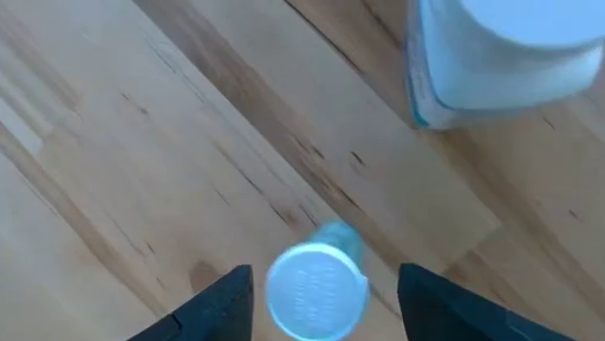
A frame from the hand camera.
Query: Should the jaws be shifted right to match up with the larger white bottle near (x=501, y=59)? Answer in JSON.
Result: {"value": true}
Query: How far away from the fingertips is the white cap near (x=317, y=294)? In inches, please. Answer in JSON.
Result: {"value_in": 0.4}
